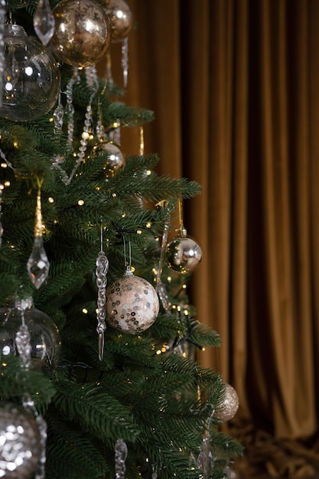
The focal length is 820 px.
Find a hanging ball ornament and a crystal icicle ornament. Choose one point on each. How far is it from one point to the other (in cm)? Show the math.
Hanging ball ornament: at (131, 304), depth ≈ 113.8 cm
Crystal icicle ornament: at (102, 297), depth ≈ 112.2 cm
Offset in the image plane ≈ 4.2 cm
Depth offset = 113.8 - 112.2 = 1.6 cm
Straight-line distance = √(offset in the image plane² + depth offset²) = √(4.2² + 1.6²) = 4.5 cm
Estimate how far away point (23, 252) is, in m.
1.098
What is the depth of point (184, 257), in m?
1.326
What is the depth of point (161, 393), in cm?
113.2
